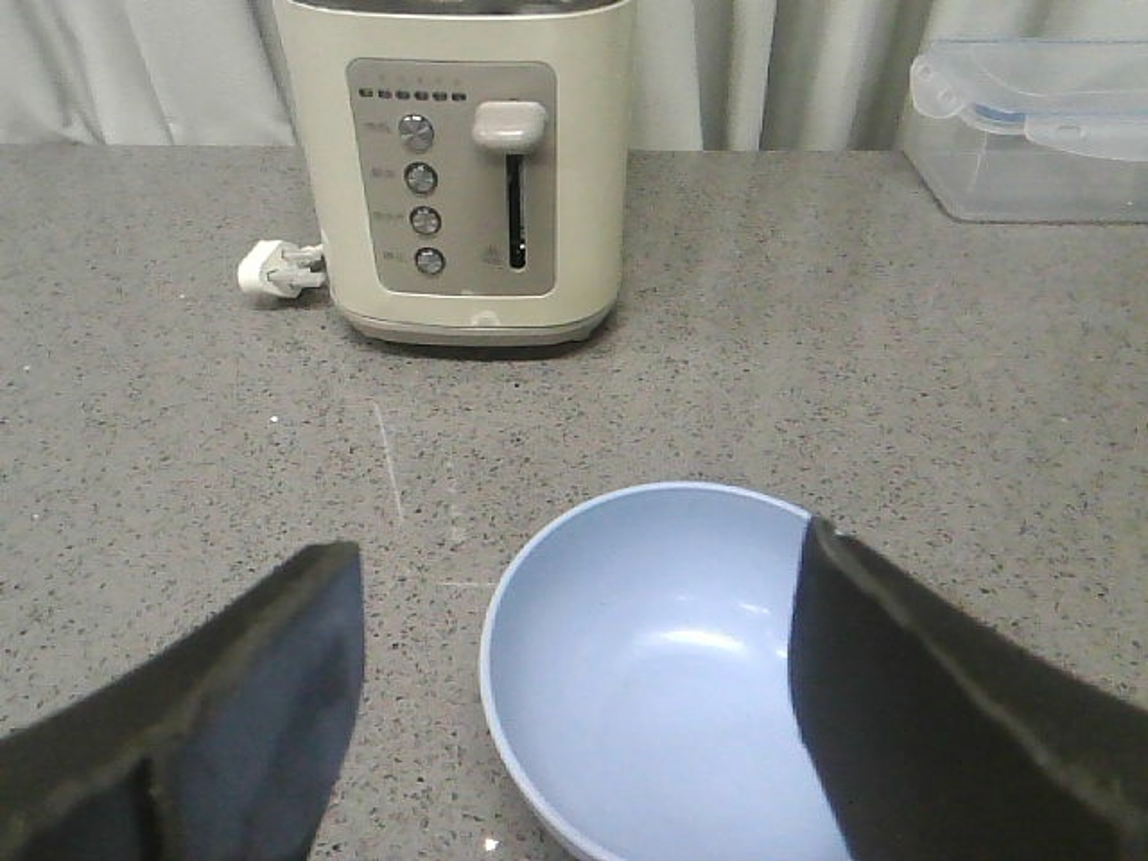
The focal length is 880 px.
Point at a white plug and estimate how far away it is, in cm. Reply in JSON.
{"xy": [277, 268], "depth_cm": 46.9}
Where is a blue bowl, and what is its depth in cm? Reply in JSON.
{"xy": [635, 662], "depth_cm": 30.8}
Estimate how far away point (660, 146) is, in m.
0.645
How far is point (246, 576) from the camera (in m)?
0.346
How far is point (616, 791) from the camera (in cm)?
27.6
